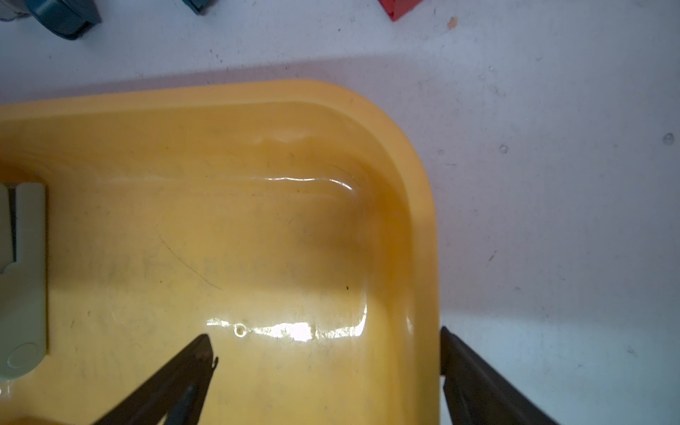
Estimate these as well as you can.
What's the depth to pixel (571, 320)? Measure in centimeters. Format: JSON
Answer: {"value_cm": 13.4}
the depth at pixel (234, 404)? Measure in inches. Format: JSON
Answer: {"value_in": 6.8}
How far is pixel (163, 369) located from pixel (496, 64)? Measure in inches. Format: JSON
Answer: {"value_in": 8.4}
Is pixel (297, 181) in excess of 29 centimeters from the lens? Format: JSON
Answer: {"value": false}
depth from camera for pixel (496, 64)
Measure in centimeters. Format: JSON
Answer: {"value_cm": 14.3}
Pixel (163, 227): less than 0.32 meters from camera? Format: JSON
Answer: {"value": true}
